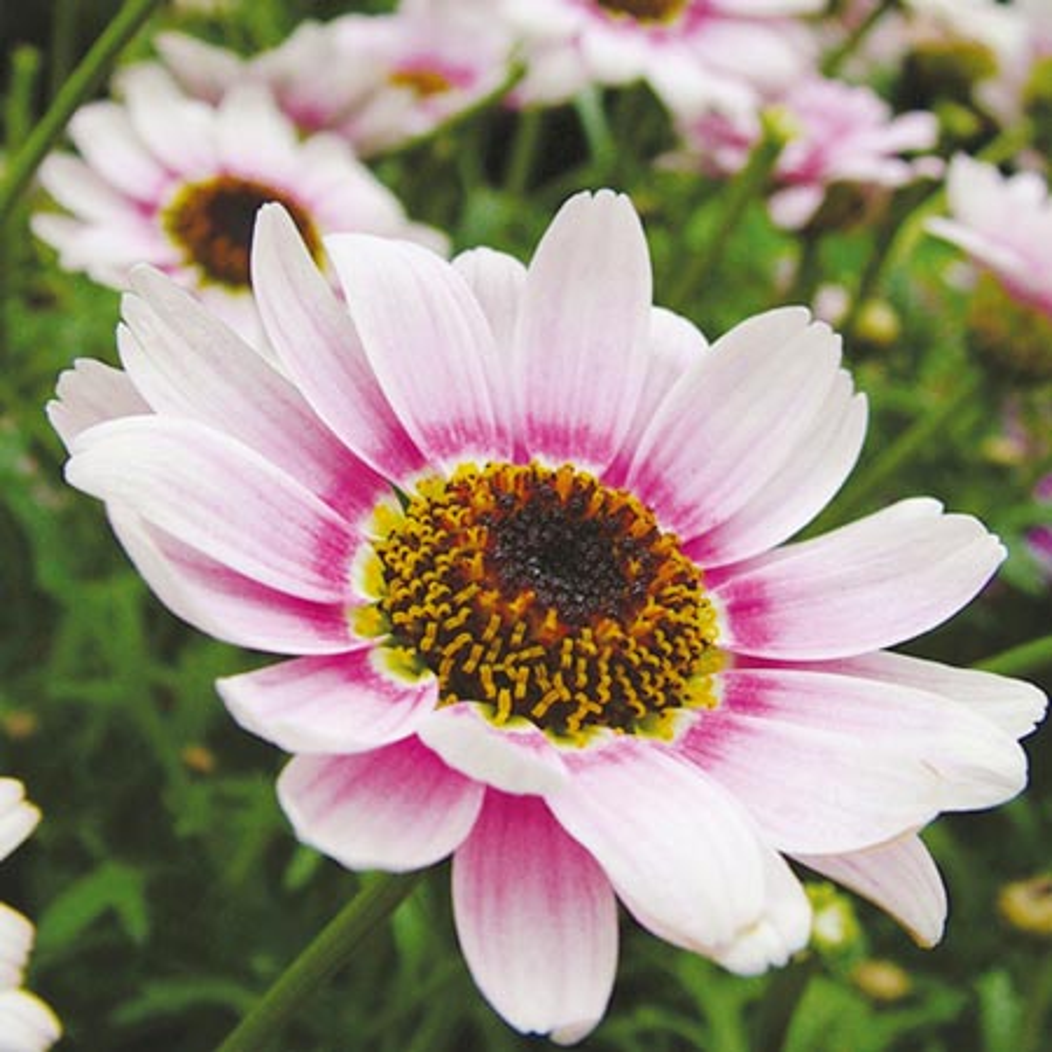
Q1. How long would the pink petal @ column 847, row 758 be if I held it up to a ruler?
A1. It measures roughly 2.1 cm.

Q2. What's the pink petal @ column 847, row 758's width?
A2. Around 1.1 cm across.

